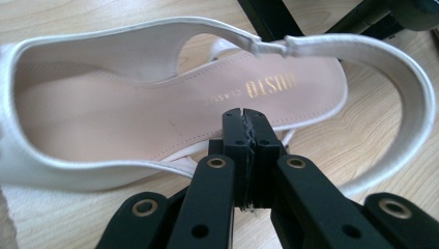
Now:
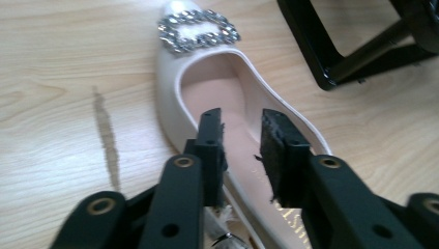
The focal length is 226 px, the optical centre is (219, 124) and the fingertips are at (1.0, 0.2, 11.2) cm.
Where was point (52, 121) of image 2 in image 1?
out of view
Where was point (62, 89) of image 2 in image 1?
out of view
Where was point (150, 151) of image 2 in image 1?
[64, 212]
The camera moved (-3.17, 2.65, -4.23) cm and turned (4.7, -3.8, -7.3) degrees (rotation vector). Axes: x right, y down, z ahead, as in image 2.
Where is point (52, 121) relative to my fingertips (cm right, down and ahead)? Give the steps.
In image 1: out of view, so can't triangulate
Estimated depth: about 15.2 cm
Right of the camera: about -11.4 cm
Down from the camera: about -0.2 cm
From the fingertips = (right, down, depth) - fingertips = (-11.4, -0.2, 15.2) - (1.0, 0.2, 11.2) = (-12.4, -0.4, 4.0) cm
Would closing now pinch that exact spot? no
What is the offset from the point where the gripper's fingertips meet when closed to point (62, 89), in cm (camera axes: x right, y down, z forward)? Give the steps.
In image 1: out of view, so can't triangulate
Estimated depth: about 16.0 cm
Right of the camera: about -11.3 cm
Down from the camera: about -2.5 cm
From the fingertips = (right, down, depth) - fingertips = (-11.3, -2.5, 16.0) - (1.0, 0.2, 11.2) = (-12.3, -2.7, 4.8) cm
Would closing now pinch that exact spot? no
